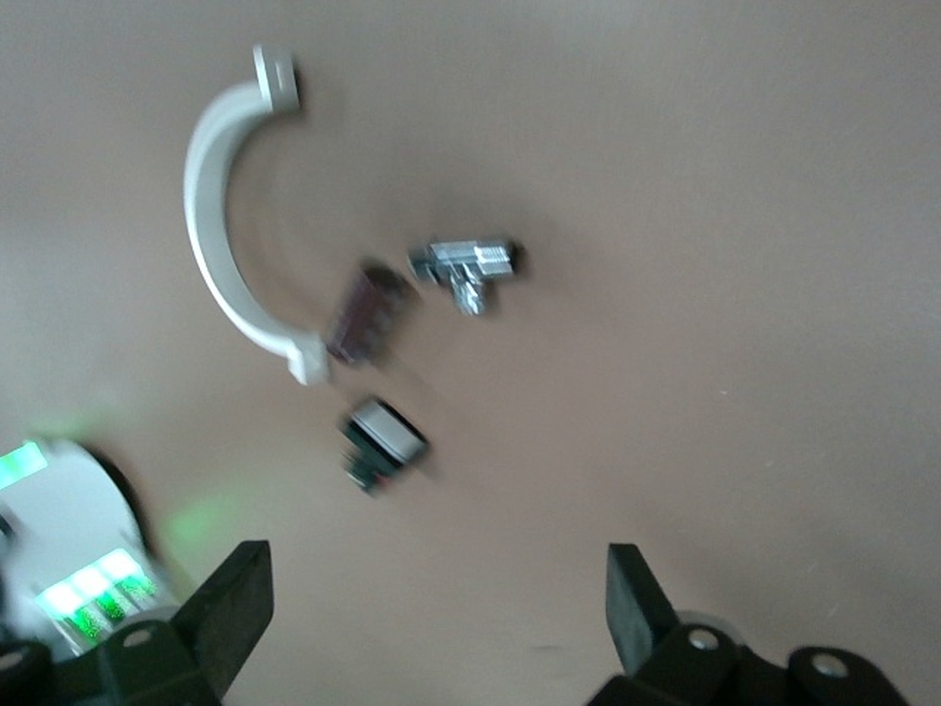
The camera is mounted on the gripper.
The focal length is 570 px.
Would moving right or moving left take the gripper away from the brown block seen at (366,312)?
right

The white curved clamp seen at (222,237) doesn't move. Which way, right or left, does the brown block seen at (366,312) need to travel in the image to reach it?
left

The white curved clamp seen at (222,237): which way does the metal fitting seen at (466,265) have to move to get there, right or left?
left

